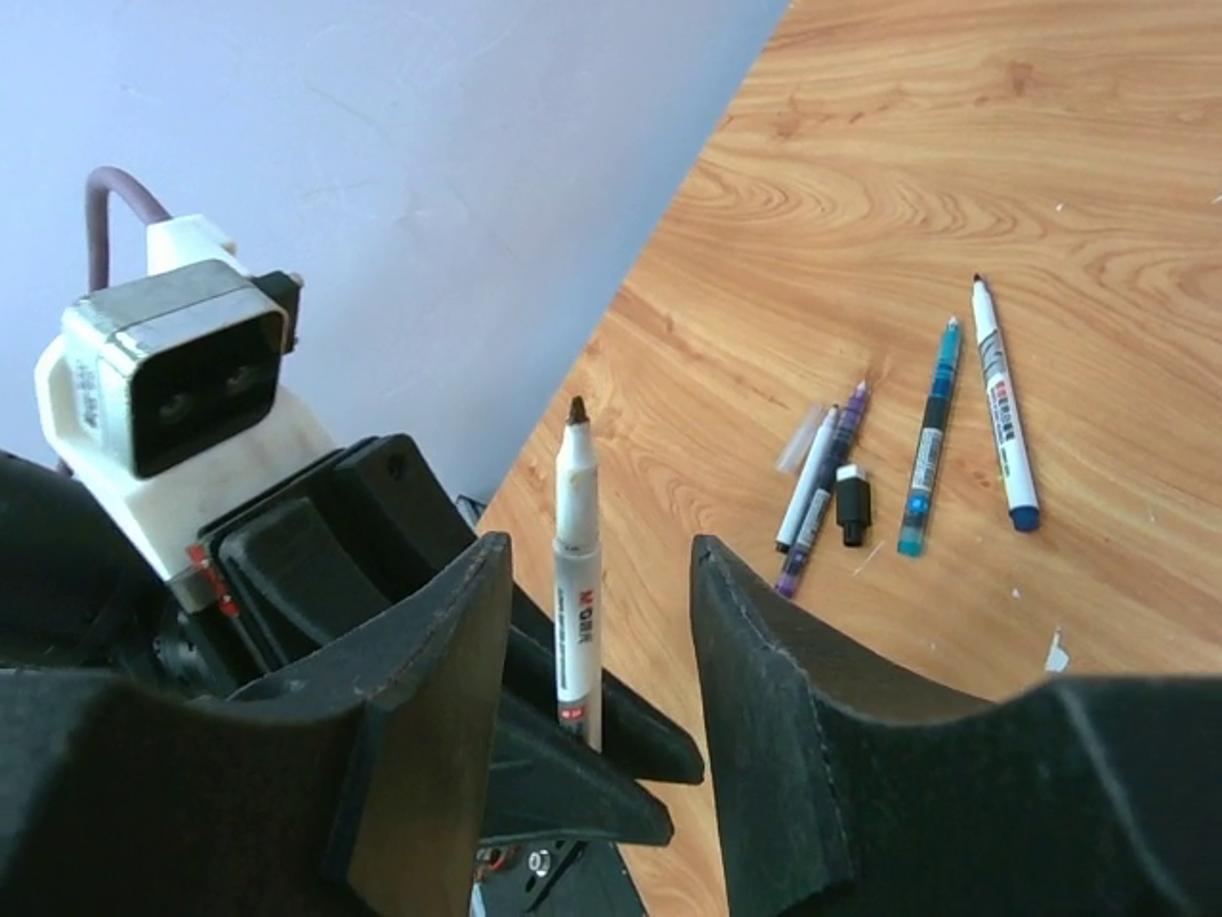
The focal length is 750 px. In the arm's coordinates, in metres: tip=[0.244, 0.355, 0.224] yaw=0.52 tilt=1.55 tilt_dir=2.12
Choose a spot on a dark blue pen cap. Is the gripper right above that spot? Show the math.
Dark blue pen cap: at (1024, 516)
Going straight down, the gripper lands at: (573, 551)
Gap right in the picture ≈ 0.026 m
Gap up in the picture ≈ 0.085 m
Picture right, in the arm's axes = (cos(yaw), sin(yaw)) = (cos(0.52), sin(0.52)) = (0.868, 0.497)
Picture up, in the arm's axes = (-sin(yaw), cos(yaw)) = (-0.497, 0.868)
Move = gap right · picture right + gap up · picture up = 0.026 · (0.868, 0.497) + 0.085 · (-0.497, 0.868) = (-0.020, 0.087) m
Target = tip + move = (0.244, 0.355) + (-0.020, 0.087) = (0.224, 0.442) m
Length of the move = √((-0.020)² + 0.087²) = 0.089 m
Lined up (within 0.02 m)? 0.089 ≥ 0.02, so no
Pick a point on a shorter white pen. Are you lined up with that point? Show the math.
Shorter white pen: at (804, 491)
Going straight down, the gripper lands at: (573, 551)
Gap right in the picture ≈ -0.069 m (as if seen from straight overhead; perspective puts the point's pixel right of the landing spot)
Gap up in the picture ≈ 0.149 m
Picture right, in the arm's axes = (cos(yaw), sin(yaw)) = (cos(0.52), sin(0.52)) = (0.868, 0.497)
Picture up, in the arm's axes = (-sin(yaw), cos(yaw)) = (-0.497, 0.868)
Move = gap right · picture right + gap up · picture up = -0.069 · (0.868, 0.497) + 0.149 · (-0.497, 0.868) = (-0.134, 0.095) m
Target = tip + move = (0.244, 0.355) + (-0.134, 0.095) = (0.110, 0.450) m
Length of the move = √((-0.134)² + 0.095²) = 0.164 m
Lined up (within 0.02 m)? 0.164 ≥ 0.02, so no
